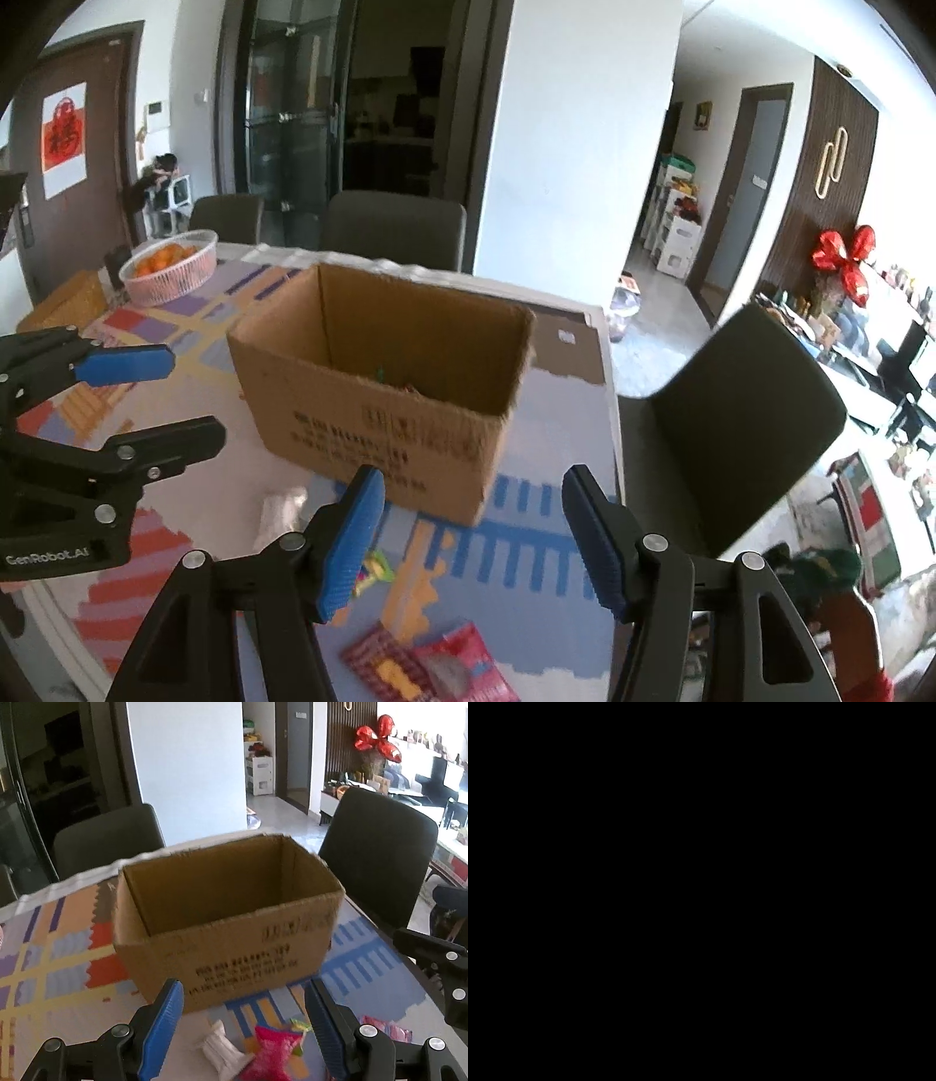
Not the pixel distance, the real one: how far is the pink packet at (270, 1054) from the open cardboard box at (229, 923)? (in m) Answer: About 0.148 m.
The table at (75, 917) vs the pink packet at (270, 1054): is the first one nearer the camera? Answer: No.
Of the two, the spot at (251, 719) and the spot at (360, 874), which is closest to the camera? Answer: The spot at (360, 874).
Is the white packet at (220, 1051) or is the spot at (216, 907) the farther one from the camera? Answer: The spot at (216, 907).
Is the spot at (311, 781) nearer to the point the photo was taken from than the open cardboard box at (229, 923)? Answer: No.
How far off is the spot at (203, 878) from whoever took this picture? (in m) Answer: About 0.346 m.
Tell me the distance from the camera to the spot at (170, 752). (in m) Answer: About 1.139 m.
